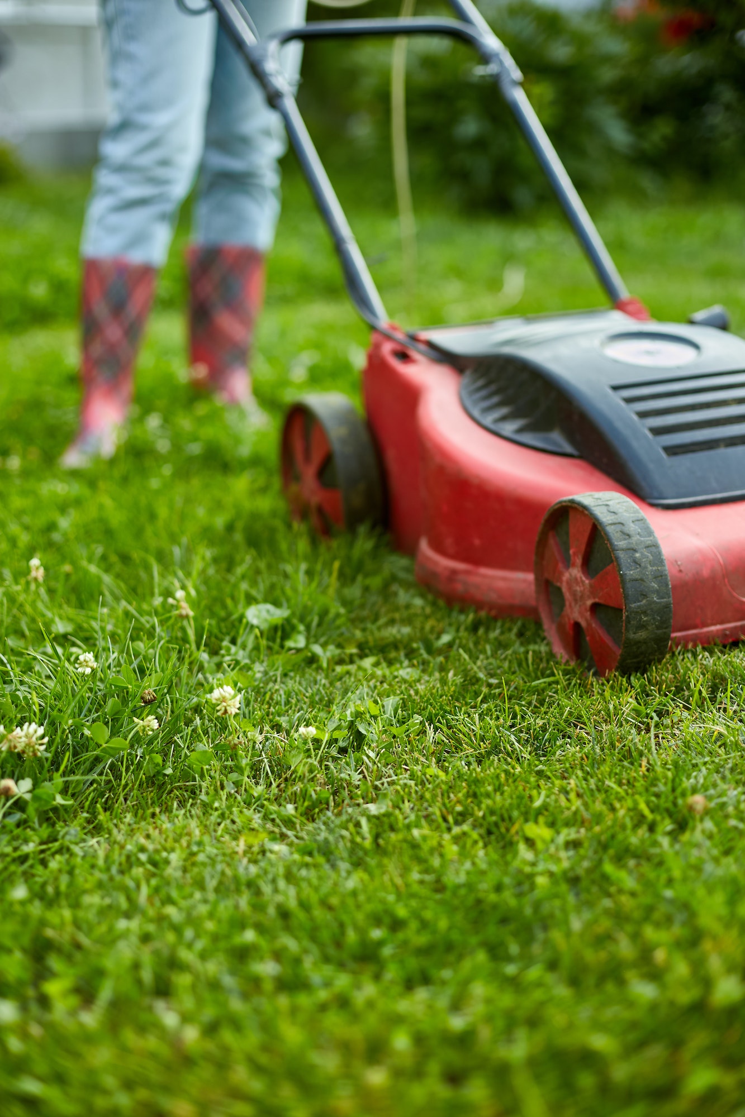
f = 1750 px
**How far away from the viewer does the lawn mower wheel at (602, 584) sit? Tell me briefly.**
Somewhere near 1.62 meters.

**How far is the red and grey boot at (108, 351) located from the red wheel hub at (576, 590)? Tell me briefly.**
Best guess: 1.02 meters.

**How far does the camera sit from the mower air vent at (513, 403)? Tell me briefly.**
That's 1.84 meters.

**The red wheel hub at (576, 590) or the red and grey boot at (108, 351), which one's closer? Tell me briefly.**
The red wheel hub, it seems.

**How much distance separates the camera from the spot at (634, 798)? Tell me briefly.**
It's 1.47 meters away.

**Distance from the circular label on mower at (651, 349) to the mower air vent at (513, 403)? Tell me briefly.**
It comes to 0.16 meters.

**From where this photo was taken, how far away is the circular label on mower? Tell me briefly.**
1.86 meters or so.

